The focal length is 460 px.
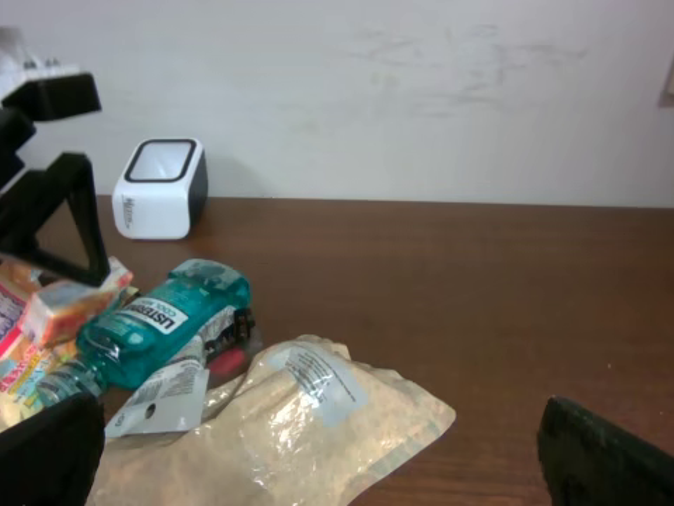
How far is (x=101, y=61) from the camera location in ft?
1.840

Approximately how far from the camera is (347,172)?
61.0cm

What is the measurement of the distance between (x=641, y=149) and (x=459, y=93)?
0.233 metres

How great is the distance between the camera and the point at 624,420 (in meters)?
0.306

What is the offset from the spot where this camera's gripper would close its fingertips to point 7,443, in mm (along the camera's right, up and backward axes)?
(-46, 5, 28)

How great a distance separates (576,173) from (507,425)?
1.321ft

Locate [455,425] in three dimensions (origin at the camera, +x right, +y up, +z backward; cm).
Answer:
(7.8, -11.4, -30.3)

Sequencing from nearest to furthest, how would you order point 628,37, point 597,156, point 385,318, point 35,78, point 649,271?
point 35,78, point 385,318, point 649,271, point 628,37, point 597,156

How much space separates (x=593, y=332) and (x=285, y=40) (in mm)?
444

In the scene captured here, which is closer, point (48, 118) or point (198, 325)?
point (48, 118)

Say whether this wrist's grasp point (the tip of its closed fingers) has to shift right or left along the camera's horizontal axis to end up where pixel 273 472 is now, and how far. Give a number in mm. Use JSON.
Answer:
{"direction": "left", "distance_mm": 31}

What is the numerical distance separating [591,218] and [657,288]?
0.155 meters

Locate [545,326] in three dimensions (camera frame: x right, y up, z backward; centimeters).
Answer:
(17.6, -6.3, -39.2)

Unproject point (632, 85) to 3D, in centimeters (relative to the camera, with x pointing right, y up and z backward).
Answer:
(33.7, 19.1, -52.8)

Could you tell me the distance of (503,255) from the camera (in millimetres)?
497

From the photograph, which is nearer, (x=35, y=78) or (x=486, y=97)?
(x=35, y=78)

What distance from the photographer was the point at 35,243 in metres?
0.221

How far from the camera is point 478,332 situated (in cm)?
38.7

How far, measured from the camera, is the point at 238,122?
1.930 feet

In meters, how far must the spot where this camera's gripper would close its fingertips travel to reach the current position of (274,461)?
0.179

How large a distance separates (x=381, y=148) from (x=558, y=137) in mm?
215

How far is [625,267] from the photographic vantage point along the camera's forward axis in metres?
0.473

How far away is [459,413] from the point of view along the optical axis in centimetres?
31.2

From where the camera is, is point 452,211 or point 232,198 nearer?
point 452,211

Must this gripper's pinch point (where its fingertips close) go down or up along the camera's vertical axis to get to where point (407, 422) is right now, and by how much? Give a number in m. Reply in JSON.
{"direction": "down", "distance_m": 0.065}

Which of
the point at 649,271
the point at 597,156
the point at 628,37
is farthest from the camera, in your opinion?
the point at 597,156

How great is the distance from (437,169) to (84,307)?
44.2 centimetres
